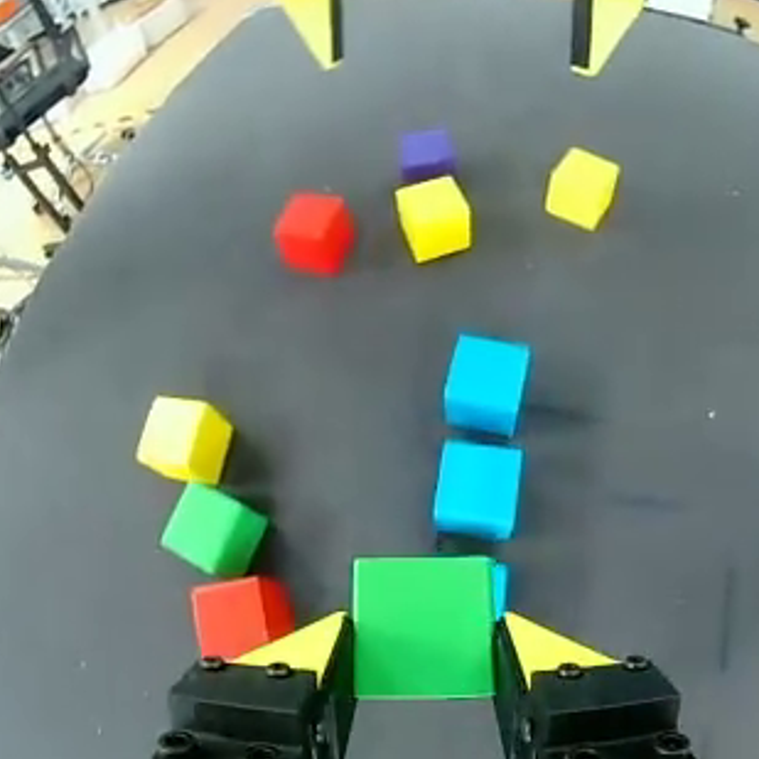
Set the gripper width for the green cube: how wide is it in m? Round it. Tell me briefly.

Roughly 0.03 meters.

